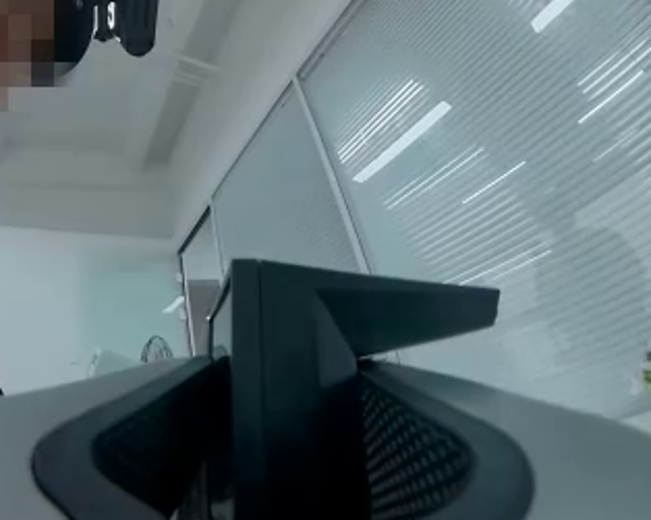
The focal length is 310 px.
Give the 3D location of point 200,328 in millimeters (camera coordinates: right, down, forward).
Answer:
(-998, 578, 2408)

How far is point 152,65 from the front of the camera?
1.811 m

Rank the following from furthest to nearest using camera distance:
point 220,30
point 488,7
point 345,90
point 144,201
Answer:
point 144,201
point 220,30
point 345,90
point 488,7

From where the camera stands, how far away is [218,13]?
5.699 feet

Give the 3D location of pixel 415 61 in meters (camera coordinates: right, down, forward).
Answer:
(0.310, -0.624, 0.880)

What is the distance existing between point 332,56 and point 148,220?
2.235 metres

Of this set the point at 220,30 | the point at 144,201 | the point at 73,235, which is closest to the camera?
the point at 220,30

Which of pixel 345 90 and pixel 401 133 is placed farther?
pixel 345 90

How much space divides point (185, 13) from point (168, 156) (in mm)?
1616

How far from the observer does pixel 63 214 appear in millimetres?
2110

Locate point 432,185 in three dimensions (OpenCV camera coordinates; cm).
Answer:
(30.7, -20.5, 86.5)

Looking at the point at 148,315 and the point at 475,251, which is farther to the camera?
the point at 148,315

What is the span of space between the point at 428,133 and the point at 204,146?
5.970 feet

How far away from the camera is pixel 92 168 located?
239.3 centimetres

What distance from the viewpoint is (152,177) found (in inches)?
107.72

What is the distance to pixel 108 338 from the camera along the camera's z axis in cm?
201.3

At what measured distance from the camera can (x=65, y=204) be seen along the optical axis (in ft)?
7.045

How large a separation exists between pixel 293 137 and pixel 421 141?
2.088ft

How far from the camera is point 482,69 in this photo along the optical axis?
28.82 inches

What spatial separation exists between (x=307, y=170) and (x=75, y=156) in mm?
2644

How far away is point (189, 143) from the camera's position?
240.1cm

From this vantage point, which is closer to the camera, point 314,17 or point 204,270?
point 314,17

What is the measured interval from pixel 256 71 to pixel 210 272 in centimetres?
160.5
